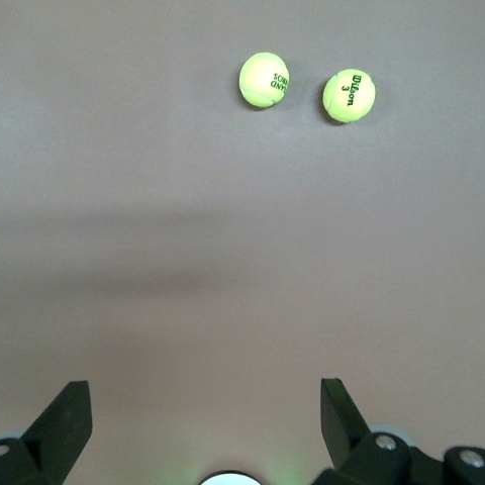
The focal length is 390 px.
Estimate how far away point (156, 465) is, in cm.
71.1
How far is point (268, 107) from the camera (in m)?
0.570
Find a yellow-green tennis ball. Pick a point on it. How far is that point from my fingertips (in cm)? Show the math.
Where the fingertips would meet: pixel (206, 386), depth ~ 16.4 cm
Yellow-green tennis ball: pixel (349, 91), depth ~ 51.2 cm
Forward = object depth - fingertip depth = 51.2 - 16.4 = 34.8 cm
Right of the fingertips ~ 16.5 cm
Down from the fingertips ~ -26.1 cm
Total distance = sqrt(forward**2 + right**2 + down**2) = sqrt(34.8**2 + 16.5**2 + (-26.1)**2) = 46.5 cm
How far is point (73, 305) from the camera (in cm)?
64.6
